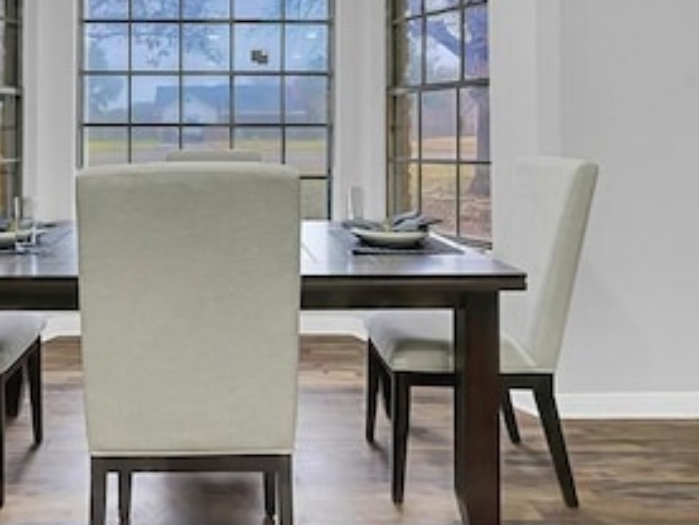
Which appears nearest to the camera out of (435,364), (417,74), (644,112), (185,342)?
(185,342)

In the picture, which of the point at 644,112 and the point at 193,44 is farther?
the point at 193,44

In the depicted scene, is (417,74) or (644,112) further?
(417,74)

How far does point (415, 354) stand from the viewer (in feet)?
8.42

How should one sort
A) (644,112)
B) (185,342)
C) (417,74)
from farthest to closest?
(417,74) → (644,112) → (185,342)

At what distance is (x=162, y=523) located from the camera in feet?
8.14

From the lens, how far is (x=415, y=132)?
4.63 m

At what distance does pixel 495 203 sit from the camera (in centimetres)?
396

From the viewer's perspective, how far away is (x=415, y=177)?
15.2 feet

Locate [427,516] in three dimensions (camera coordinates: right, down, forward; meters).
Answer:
(0.20, 0.69, 2.62)

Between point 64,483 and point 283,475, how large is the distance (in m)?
1.16

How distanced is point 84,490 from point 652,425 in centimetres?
212

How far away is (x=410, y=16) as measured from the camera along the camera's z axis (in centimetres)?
459

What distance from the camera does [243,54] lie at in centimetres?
491

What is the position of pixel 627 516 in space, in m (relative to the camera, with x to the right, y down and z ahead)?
(0.75, 0.69, 2.70)

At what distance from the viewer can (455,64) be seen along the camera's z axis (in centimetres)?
429

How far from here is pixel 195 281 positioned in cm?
179

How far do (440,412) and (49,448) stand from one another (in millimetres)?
1499

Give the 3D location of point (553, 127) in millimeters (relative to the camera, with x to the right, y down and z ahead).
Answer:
(773, -525, 3639)

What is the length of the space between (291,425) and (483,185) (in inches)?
96.7

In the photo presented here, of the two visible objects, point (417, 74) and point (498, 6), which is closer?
point (498, 6)

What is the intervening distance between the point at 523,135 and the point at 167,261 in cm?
226

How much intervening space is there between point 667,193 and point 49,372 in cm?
274
